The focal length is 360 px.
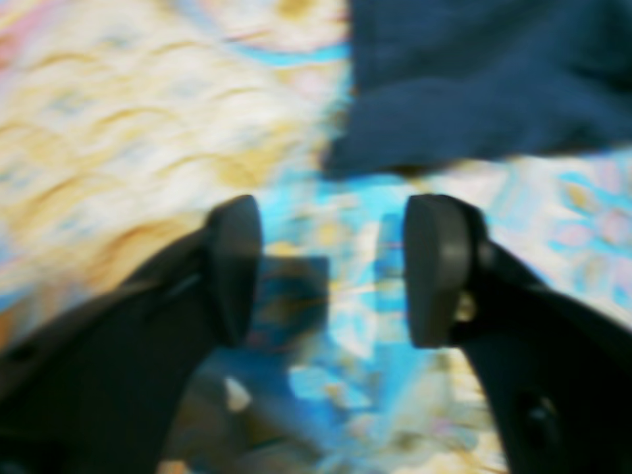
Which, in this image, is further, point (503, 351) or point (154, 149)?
point (154, 149)

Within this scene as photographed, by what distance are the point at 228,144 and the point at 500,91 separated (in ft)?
0.370

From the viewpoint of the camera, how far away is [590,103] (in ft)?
0.496

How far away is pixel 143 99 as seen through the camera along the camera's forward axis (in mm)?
134

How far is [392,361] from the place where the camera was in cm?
14.0

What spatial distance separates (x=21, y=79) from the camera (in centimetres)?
13.1

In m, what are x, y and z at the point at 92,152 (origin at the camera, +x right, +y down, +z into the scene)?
(-0.078, -0.030, 0.132)

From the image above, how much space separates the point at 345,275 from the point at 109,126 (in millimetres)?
101

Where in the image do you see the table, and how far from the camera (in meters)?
[80, 131], 0.132 meters

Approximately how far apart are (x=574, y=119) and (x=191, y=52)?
161 mm

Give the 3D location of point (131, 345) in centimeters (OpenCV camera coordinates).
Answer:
(-3.4, 2.0, 6.9)

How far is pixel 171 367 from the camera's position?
0.080 metres

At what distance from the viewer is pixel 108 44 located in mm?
134

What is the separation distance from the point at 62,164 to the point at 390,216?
12.0 centimetres

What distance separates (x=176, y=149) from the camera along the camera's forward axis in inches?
5.31

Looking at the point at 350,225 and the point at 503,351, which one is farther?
the point at 350,225

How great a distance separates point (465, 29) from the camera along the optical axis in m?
0.146
